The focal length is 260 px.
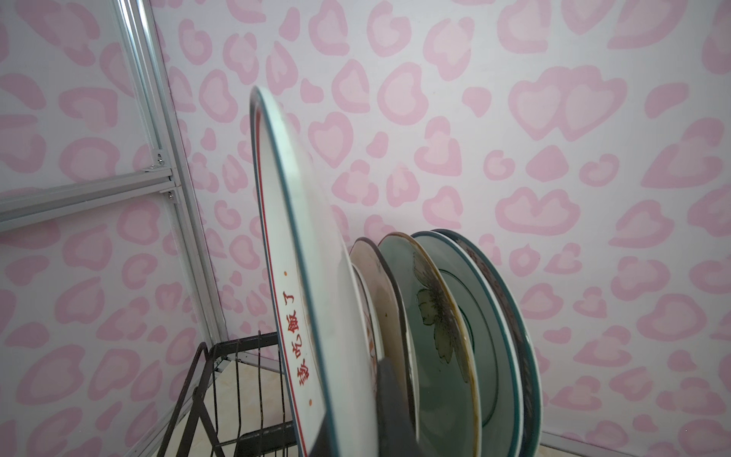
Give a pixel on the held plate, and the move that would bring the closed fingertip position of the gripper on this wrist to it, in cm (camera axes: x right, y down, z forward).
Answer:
(309, 277), offset (-1.4, -3.9, -2.9)

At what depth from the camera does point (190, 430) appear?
8.71 inches

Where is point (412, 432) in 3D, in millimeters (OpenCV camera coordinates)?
(12, 47, 63)

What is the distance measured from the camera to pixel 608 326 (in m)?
0.379

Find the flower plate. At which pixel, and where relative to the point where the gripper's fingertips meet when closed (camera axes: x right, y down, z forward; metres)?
(442, 317), offset (0.056, 0.007, 0.085)

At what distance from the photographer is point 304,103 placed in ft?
1.277

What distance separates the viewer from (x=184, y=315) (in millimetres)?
538

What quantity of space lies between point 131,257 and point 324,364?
0.530 metres

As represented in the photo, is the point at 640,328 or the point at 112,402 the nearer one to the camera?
the point at 640,328

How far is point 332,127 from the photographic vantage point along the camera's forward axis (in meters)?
0.391

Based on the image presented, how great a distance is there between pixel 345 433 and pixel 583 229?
421 mm

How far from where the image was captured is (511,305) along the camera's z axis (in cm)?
16.7

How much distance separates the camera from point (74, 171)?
0.352 meters

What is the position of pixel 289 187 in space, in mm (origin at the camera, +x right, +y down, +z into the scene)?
(-20, -11, 71)

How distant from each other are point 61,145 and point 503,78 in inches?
22.83

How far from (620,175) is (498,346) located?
31.3 cm

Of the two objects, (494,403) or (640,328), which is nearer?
(494,403)

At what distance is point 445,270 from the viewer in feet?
0.683
